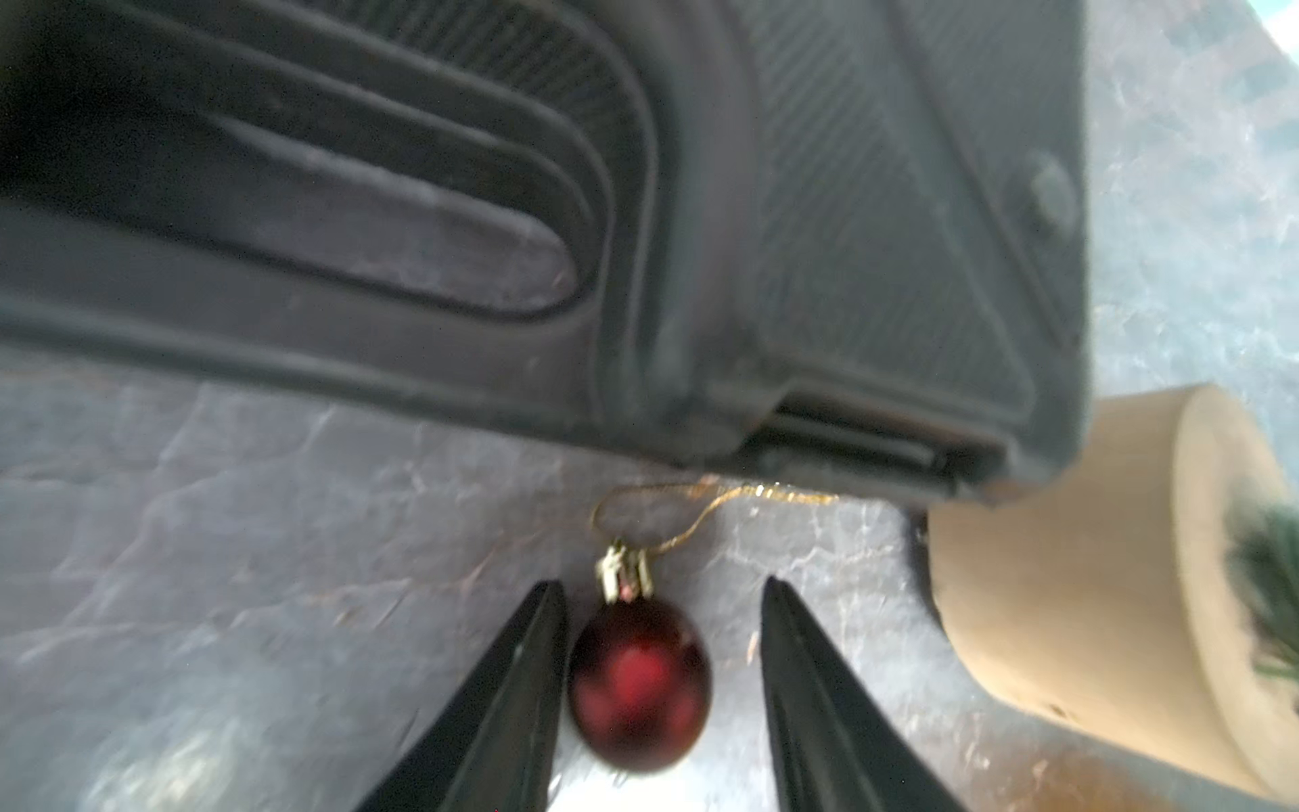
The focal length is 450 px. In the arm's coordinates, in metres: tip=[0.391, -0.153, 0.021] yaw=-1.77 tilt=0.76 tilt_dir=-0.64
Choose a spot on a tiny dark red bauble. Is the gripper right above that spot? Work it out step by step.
Tiny dark red bauble: at (638, 666)
Spot straight below the gripper: (653, 650)
Offset right in the picture ≈ -0.009 m
Offset up in the picture ≈ 0.002 m
Picture right, in the arm's axes = (cos(yaw), sin(yaw)) = (cos(-1.77), sin(-1.77)) = (-0.198, -0.980)
Picture up, in the arm's axes = (-sin(yaw), cos(yaw)) = (0.980, -0.198)
Move = offset right · picture right + offset up · picture up = -0.009 · (-0.198, -0.980) + 0.002 · (0.980, -0.198) = (0.004, 0.008) m
New position = tip + move = (0.391, -0.153) + (0.004, 0.008) = (0.395, -0.145) m
Distance to move = √(0.004² + 0.008²) = 0.009 m
Lined up (within 0.02 m)? 0.009 < 0.02, so yes
